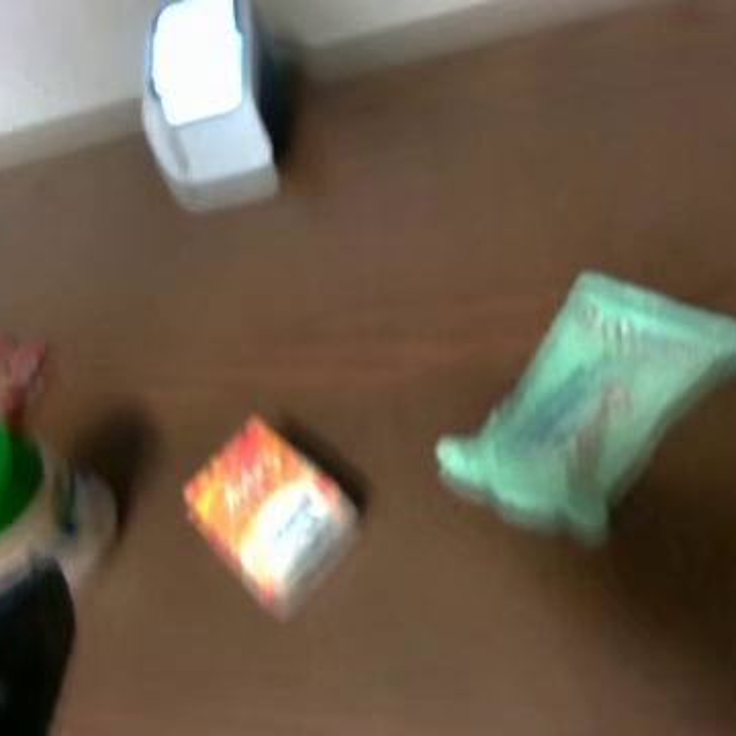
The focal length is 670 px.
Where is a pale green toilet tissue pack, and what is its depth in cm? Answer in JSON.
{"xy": [638, 350], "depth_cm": 31.1}
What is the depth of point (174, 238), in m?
0.468
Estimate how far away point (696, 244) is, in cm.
33.5
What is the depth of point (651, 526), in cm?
26.8
